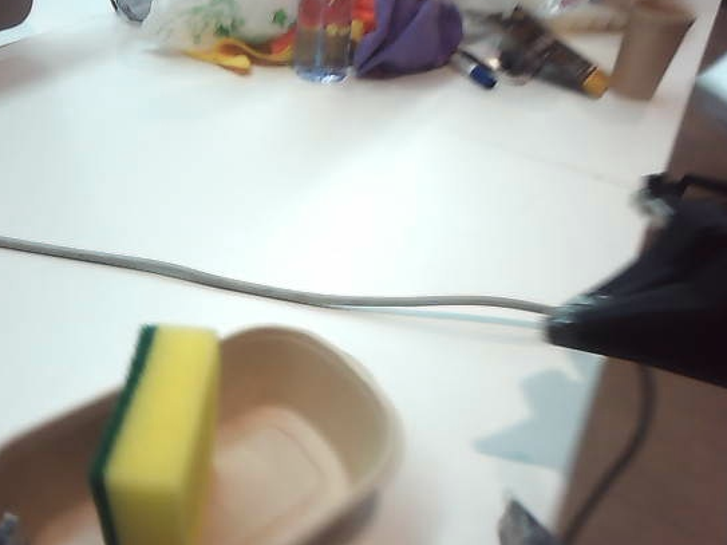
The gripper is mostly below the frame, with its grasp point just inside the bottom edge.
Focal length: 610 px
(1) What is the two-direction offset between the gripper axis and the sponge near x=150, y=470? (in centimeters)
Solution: Left: 4.7 cm, then down: 6.7 cm.
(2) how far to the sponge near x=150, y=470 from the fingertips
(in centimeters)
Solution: ~11.4 cm.
